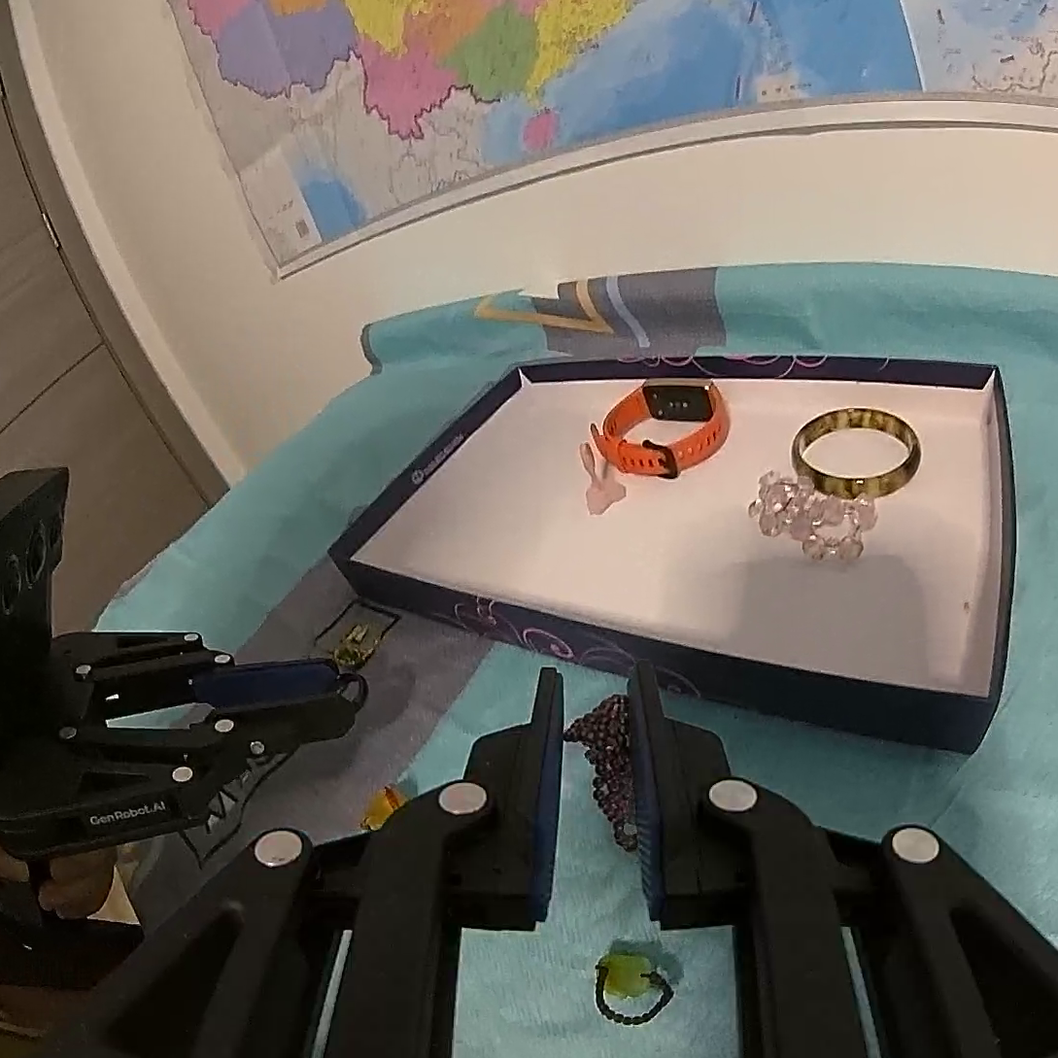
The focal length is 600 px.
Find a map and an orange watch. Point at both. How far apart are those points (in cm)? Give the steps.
Map: pixel (520, 43), depth ~ 32.5 cm
Orange watch: pixel (661, 398), depth ~ 32.4 cm
Difference across the image ~ 30.2 cm
Depth difference = 32.5 - 32.4 = 0.1 cm
Total distance = sqrt(difference across the image**2 + depth difference**2) = sqrt(30.2**2 + 0.1**2) = 30.2 cm
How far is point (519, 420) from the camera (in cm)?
37.6
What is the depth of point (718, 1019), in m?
0.12
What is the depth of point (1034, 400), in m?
0.24
